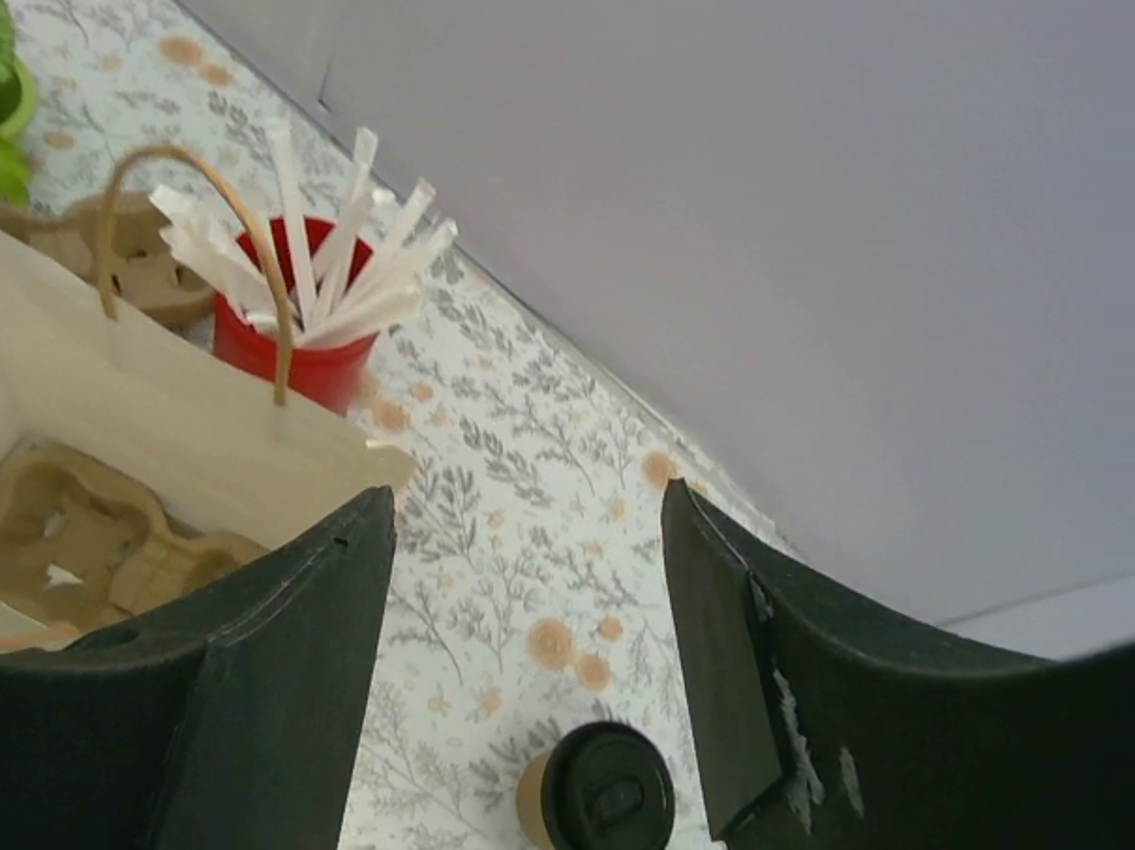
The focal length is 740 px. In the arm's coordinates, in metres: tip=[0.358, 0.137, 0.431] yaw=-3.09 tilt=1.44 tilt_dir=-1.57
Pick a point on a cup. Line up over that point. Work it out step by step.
Cup: pixel (582, 798)
Spot straight below the gripper: (290, 747)
Offset right in the picture ~ 0.159 m
Offset up in the picture ~ -0.029 m
Picture right, in the arm's axes = (cos(yaw), sin(yaw)) = (cos(-3.09), sin(-3.09)) = (-0.999, -0.052)
Picture up, in the arm's axes = (-sin(yaw), cos(yaw)) = (0.052, -0.999)
Move = offset right * picture right + offset up * picture up = 0.159 * (-0.999, -0.052) + (-0.029) * (0.052, -0.999) = (-0.160, 0.021) m
Target = tip + move = (0.358, 0.137) + (-0.160, 0.021) = (0.198, 0.158) m
Length of the move = sqrt((-0.160)**2 + 0.021**2) = 0.161 m
Already lined up (within 0.02 m)? 0.161 >= 0.02, so no
